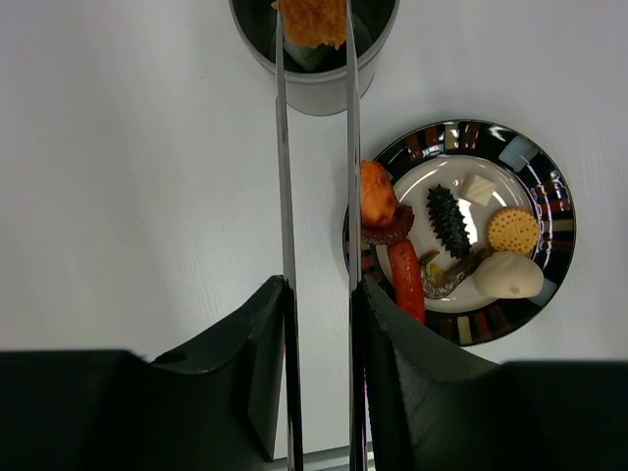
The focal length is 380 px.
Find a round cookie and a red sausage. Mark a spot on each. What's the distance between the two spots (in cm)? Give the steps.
Round cookie: at (513, 231), depth ≈ 37.1 cm
Red sausage: at (402, 255), depth ≈ 36.8 cm
Offset in the image plane ≈ 11.2 cm
Depth offset = 37.1 − 36.8 = 0.3 cm
Total distance = √(offset in the image plane² + depth offset²) = √(11.2² + 0.3²) = 11.2 cm
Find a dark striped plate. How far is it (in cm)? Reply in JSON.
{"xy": [497, 144], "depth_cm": 36.1}
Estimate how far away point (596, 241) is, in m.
0.390
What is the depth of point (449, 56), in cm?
37.0
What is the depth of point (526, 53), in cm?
36.7
